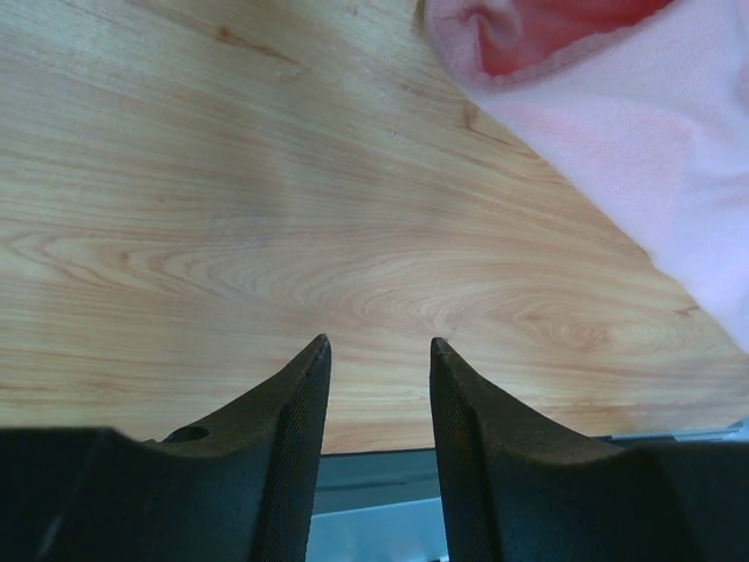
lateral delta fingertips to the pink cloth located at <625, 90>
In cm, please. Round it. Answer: 8 cm right
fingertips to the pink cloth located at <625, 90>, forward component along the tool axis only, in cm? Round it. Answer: 6 cm
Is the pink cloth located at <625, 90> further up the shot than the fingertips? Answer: yes
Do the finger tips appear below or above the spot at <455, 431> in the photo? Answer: above
